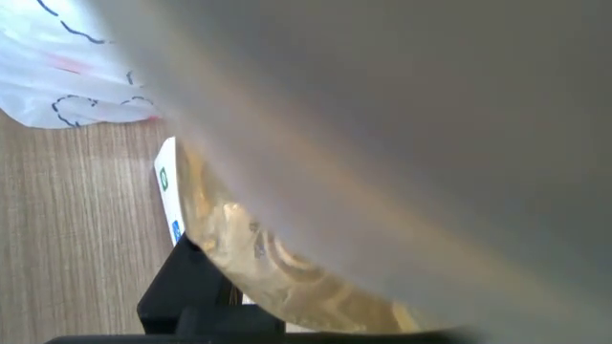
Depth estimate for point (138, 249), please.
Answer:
23.6cm.
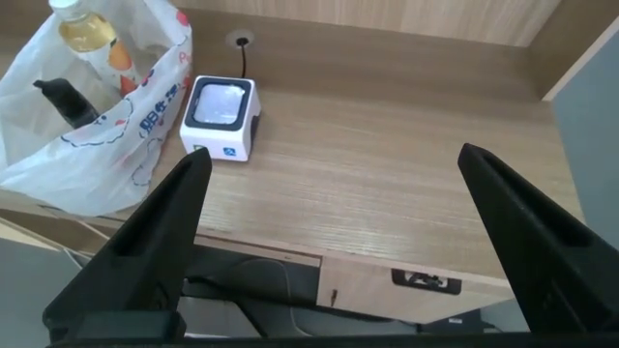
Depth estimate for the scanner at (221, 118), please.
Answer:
45.4cm.
